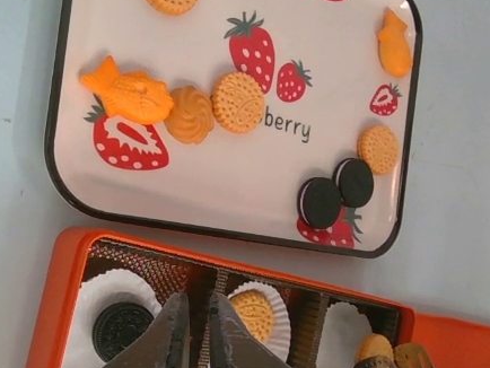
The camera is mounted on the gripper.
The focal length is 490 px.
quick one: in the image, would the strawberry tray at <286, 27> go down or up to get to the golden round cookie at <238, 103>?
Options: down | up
down
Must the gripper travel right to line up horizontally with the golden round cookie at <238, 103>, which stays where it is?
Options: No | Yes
Yes
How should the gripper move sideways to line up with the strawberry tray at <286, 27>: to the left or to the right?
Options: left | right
right
